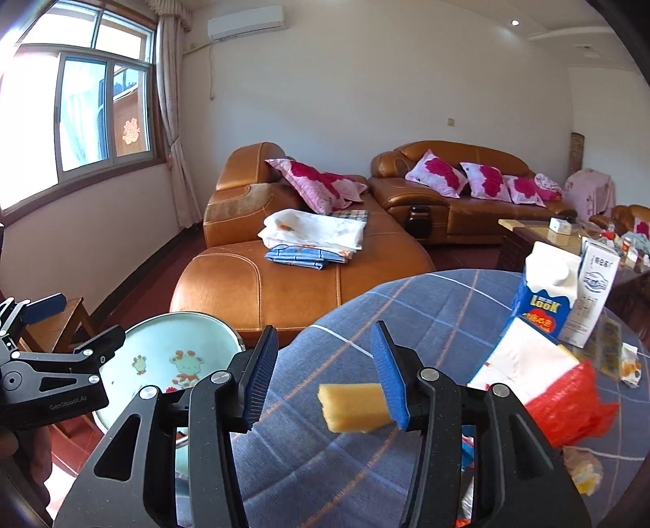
The distance from the camera to point <239, 178> is 1.26 m.
By my estimate, point <338, 268> is 0.85 m from the camera.
Depth-wise, of point <309, 265> and point <150, 119>, the nearer is point <309, 265>.
The camera is separated from point <290, 154> by 2.34 m.
Looking through the camera, point <313, 142> is about 2.30 m away.
Relative to the camera, point <383, 83> sits at a depth of 2.00 m.
Measured in 3D, the distance from point <383, 83> to point <239, 178> is 1.90 m.
